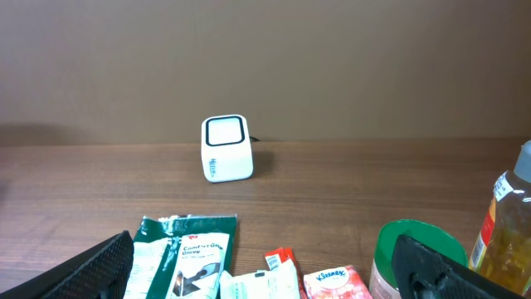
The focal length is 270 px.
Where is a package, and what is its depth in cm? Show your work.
Position in the image: (330, 283)
Endpoints: (304, 282), (362, 282)
Apparent size = 362 - 304 = 58 px
Actual size: about 5.5 cm
Depth = focal length * actual size / apparent size = 270 * 5.5 / 58 = 25.6 cm
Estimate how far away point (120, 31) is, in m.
0.563
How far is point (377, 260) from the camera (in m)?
0.220
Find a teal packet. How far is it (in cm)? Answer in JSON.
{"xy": [183, 243], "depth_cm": 35.1}
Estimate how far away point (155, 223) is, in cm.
39.0
